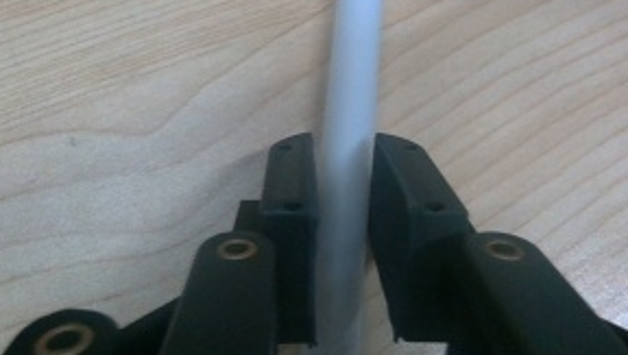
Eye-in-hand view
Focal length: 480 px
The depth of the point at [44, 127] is 116 mm.
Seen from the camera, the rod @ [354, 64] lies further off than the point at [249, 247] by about 30 mm.
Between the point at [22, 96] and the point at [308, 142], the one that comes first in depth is the point at [308, 142].
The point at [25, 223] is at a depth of 109 mm.
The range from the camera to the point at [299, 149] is 94 mm.
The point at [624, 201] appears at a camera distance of 117 mm.
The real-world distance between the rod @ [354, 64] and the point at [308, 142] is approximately 21 mm.
